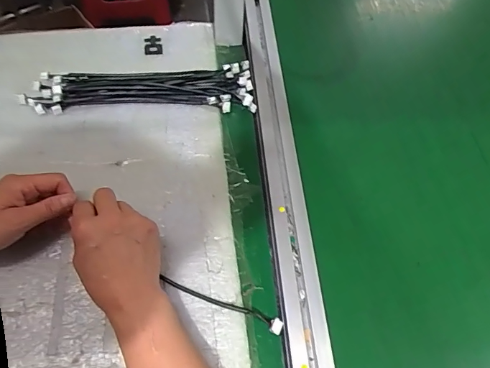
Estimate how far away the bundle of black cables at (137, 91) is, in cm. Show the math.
Endpoints: (17, 95), (252, 94)
True size ≈ 30.6 cm
Size in pixels = √((252 - 17)² + (95 - 94)²) = 235 px
Focal length ≈ 400 px
Depth = focal length · true size / size in pixels = 400 · 30.6 / 235 = 52.1 cm
